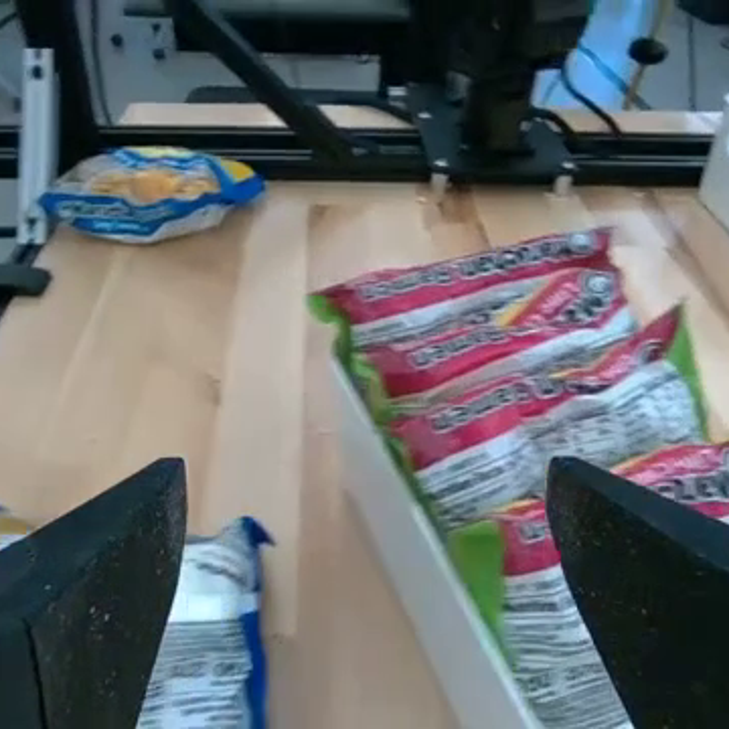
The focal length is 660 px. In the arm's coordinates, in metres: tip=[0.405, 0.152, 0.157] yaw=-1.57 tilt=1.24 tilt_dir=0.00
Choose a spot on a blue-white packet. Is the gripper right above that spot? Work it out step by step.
Blue-white packet: at (209, 588)
Going straight down, the gripper lands: below the picture
Offset right in the picture ≈ -0.047 m
Offset up in the picture ≈ 0.058 m
Picture right, in the arm's axes = (cos(yaw), sin(yaw)) = (cos(-1.57), sin(-1.57)) = (0.001, -1.000)
Picture up, in the arm's axes = (-sin(yaw), cos(yaw)) = (1.000, 0.001)
Move = offset right · picture right + offset up · picture up = -0.047 · (0.001, -1.000) + 0.058 · (1.000, 0.001) = (0.058, 0.047) m
Target = tip + move = (0.405, 0.152) + (0.058, 0.047) = (0.463, 0.199) m
Length of the move = √(0.058² + 0.047²) = 0.075 m
Lined up (within 0.02 m)? 0.075 ≥ 0.02, so no
